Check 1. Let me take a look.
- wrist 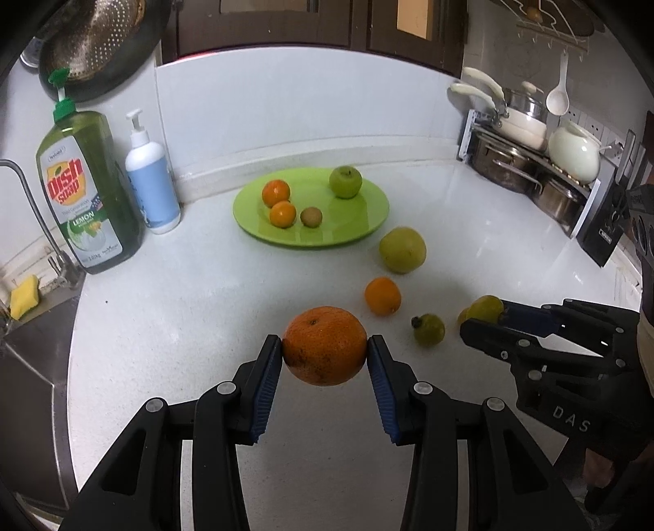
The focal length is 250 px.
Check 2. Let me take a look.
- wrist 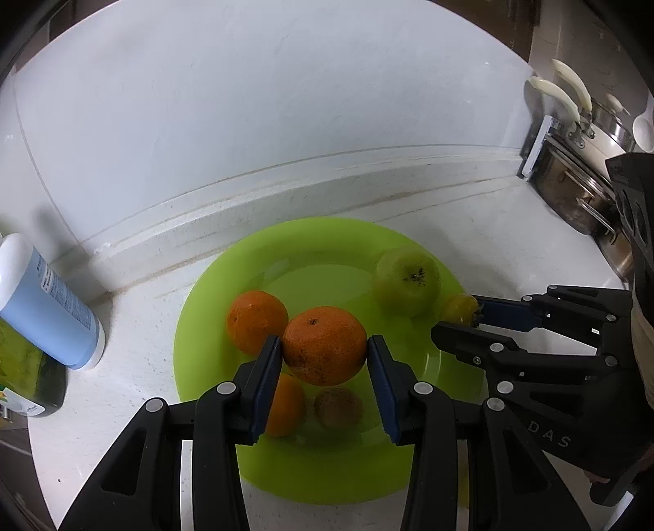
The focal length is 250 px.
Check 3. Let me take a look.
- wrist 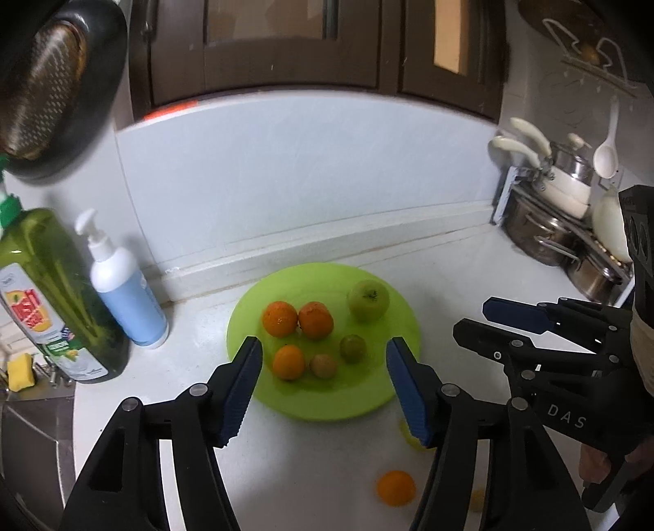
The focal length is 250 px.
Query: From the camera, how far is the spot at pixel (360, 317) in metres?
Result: 0.287
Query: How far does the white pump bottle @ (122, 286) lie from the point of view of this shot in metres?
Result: 0.193
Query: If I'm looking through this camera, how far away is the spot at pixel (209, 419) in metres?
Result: 0.066
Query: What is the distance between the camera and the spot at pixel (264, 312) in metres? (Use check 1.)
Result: 0.230
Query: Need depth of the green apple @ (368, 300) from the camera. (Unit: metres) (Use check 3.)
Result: 0.277
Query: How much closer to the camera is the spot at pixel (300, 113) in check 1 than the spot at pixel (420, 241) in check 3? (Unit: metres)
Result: 0.077
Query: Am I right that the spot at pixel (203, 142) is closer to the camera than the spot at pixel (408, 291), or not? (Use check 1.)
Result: no
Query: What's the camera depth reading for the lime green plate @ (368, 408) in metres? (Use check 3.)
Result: 0.209
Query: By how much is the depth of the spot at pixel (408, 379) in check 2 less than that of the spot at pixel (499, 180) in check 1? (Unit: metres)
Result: 0.421
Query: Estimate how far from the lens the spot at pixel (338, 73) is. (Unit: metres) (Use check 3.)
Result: 0.282
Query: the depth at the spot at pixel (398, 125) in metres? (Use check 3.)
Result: 0.305
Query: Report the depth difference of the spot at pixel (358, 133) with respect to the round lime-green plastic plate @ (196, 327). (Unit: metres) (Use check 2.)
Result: 0.058
